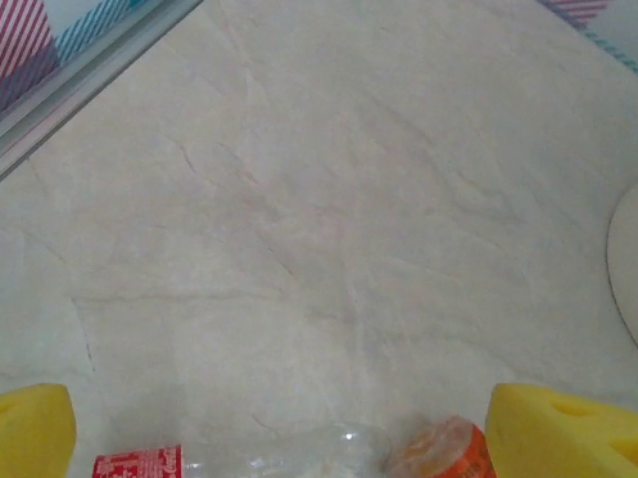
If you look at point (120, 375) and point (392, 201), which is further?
point (392, 201)

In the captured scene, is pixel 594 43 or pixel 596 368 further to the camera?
pixel 594 43

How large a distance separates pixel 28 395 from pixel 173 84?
0.338 metres

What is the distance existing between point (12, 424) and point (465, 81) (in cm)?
46.3

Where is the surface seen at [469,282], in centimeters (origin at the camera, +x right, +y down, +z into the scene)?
(11.5, 3.3, 40.0)

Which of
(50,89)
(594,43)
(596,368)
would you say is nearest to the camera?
(50,89)

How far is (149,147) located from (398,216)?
196 millimetres

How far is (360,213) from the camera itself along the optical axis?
1.282ft

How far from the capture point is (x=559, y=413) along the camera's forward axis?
80 millimetres

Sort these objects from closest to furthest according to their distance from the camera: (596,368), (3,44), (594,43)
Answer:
(3,44)
(596,368)
(594,43)

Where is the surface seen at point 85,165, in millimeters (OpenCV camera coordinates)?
(-164, -52, 339)

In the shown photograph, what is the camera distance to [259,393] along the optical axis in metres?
0.329

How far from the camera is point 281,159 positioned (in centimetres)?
38.5

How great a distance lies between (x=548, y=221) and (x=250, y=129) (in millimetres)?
261

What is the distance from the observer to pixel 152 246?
337mm

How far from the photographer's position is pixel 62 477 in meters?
0.088

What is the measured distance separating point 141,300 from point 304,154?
6.46 inches

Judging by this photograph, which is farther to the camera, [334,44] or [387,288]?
[334,44]

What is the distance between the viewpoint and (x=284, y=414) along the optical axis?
0.329m

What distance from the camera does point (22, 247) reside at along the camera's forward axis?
0.311m

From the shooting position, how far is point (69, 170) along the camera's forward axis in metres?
0.335

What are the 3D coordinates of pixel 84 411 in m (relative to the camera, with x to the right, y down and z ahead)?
(-0.141, 0.104, 0.295)

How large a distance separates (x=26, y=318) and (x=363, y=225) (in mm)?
241
